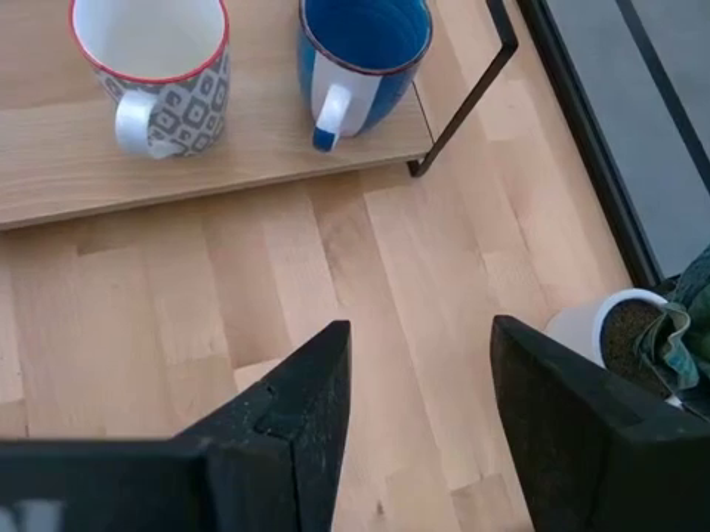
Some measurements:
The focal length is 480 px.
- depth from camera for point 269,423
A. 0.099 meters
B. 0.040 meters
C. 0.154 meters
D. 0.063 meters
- D. 0.063 meters
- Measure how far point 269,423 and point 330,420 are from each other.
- 0.020 meters.
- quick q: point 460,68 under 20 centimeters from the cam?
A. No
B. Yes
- A. No
